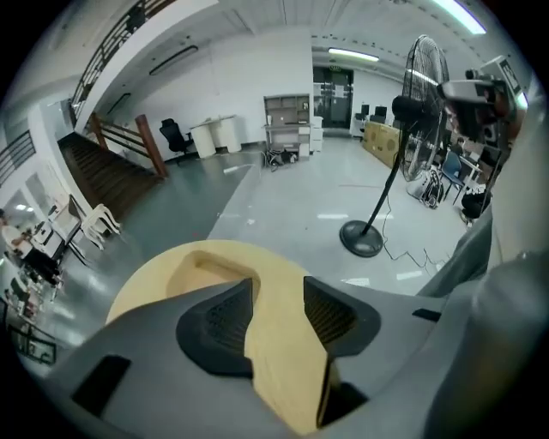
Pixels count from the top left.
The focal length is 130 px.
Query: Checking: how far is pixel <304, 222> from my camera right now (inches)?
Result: Close to 51.9 inches.
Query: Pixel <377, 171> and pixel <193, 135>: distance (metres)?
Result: It's about 3.911 metres.
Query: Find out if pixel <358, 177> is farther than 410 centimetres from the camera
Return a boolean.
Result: False
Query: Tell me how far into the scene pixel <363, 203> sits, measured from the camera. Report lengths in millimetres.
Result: Pixel <363, 203> sits about 1462 millimetres away.
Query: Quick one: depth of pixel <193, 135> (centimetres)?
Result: Looks like 223.8 centimetres.
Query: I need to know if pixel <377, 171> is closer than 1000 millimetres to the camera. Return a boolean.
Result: False
